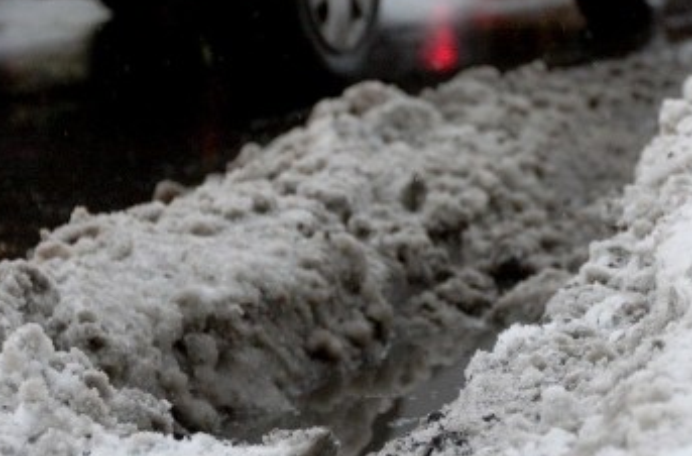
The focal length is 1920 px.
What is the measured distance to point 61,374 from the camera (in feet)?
8.52

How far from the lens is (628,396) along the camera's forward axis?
2.07 m

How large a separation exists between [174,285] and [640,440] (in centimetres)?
137

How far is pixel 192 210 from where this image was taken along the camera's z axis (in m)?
3.58

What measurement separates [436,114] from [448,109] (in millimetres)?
244

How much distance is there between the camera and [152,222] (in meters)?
3.53

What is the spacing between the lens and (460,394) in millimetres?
2776

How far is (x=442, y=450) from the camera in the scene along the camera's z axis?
2.45 meters

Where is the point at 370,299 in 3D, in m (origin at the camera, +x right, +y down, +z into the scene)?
(0.04, 0.13, 3.42)

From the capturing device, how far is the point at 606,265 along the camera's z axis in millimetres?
3075

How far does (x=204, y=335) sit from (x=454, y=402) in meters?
0.47

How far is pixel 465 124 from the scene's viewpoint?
4.56m

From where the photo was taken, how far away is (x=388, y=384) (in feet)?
10.3

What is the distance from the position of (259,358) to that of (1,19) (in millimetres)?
5147

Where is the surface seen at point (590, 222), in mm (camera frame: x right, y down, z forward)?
(505, -10, 3962)

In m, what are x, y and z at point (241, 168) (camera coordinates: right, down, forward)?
(-0.22, -0.12, 4.00)
